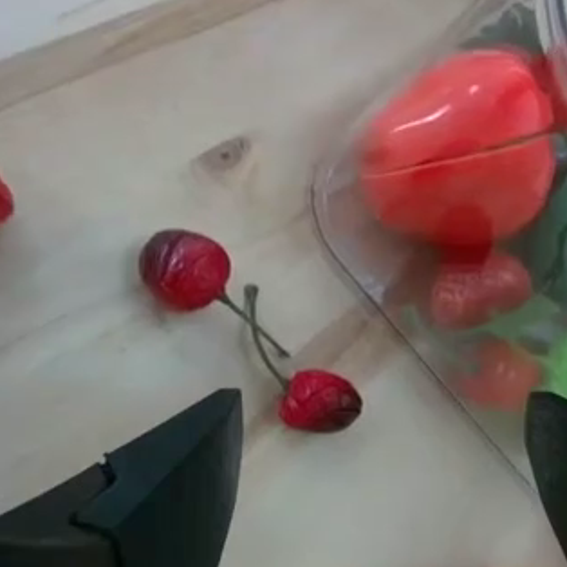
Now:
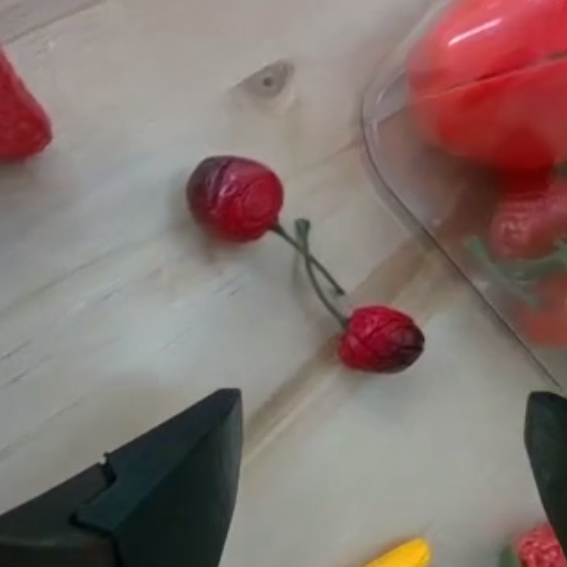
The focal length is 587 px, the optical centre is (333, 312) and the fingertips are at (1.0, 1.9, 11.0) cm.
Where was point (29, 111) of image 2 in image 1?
out of view
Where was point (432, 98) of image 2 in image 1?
[377, 178]
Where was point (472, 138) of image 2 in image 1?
[414, 215]
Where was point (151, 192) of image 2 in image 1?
[106, 258]
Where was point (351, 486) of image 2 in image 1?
[288, 540]
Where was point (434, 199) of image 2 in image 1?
[378, 268]
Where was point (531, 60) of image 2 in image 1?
[469, 150]
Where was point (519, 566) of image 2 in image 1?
out of view
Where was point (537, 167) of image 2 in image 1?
[475, 243]
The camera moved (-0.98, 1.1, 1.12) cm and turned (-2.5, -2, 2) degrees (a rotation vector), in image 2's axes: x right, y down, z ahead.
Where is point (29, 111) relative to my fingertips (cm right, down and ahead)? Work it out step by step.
In image 1: out of view, so can't triangulate
Depth ≈ 12.1 cm
Right of the camera = (x - centre x) * depth / focal length = (29 - 333) * 12.1 / 587 = -6.3 cm
Down from the camera = (y - centre y) * depth / focal length = (111 - 312) * 12.1 / 587 = -4.1 cm
Offset = (right, down, depth) - fingertips = (-6.3, -4.1, 12.1) - (1.0, 1.9, 11.0) = (-7.3, -6.0, 1.1) cm
If I closed now, would that point be between the fingertips? no
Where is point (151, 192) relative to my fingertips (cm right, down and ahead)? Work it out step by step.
In image 1: (106, 258)
Lens distortion: small
Corrected for the turn = (106, 258) rotated by (2.5, 2, -2) degrees = (126, 240)
Parallax in y = 240 - 192 = 48 px
Pixels from centre = 240 - 312 = -72 px
Depth = (focal length * move down - pixels from centre * move ahead) / parallax = (587 * 1.1 - (-72) * 1.12) / 48 = (645.7 - (-80.64)) / 48 = 726.34 / 48 = 15.1 cm
Right of the camera = (x - centre x) * depth / focal length = (151 - 333) * 15.1 / 587 = -4.7 cm
Down from the camera = (y - centre y) * depth / focal length = (192 - 312) * 15.1 / 587 = -3.1 cm
Offset = (right, down, depth) - fingertips = (-4.7, -3.1, 15.1) - (1.0, 1.9, 11.0) = (-5.7, -5.0, 4.1) cm
If I closed now, would that point be between the fingertips? no
